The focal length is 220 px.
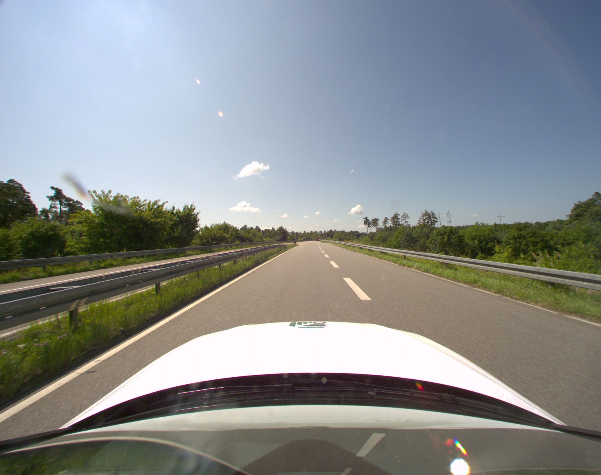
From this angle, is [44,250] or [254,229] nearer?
[44,250]

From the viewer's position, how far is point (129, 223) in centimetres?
1719

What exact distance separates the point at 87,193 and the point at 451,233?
48414 millimetres

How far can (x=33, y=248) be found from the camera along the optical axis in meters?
30.0

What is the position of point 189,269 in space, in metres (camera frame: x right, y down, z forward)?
(-3.34, 0.94, 6.51)

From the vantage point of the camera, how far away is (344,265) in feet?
40.1

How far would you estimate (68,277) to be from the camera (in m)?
9.01

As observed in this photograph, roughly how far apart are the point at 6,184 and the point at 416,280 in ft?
244

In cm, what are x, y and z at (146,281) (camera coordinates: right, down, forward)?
(-331, 94, 471)

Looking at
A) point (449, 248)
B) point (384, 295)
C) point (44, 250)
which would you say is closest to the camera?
point (384, 295)

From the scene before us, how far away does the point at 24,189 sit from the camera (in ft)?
183

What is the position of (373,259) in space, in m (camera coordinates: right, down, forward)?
(4.80, 1.58, 15.63)

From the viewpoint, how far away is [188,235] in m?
25.2

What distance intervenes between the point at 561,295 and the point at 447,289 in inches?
86.7

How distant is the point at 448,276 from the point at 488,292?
7.23ft

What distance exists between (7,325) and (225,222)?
167 ft

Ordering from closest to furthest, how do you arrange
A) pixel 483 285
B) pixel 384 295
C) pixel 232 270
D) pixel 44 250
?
pixel 384 295 < pixel 483 285 < pixel 232 270 < pixel 44 250

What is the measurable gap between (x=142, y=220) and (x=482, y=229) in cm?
5189

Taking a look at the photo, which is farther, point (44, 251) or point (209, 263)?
point (44, 251)

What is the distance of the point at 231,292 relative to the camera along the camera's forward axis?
6.25 m

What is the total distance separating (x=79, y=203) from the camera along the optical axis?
224 ft

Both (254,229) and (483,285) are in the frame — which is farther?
(254,229)

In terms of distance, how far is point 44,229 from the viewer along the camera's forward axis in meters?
31.5
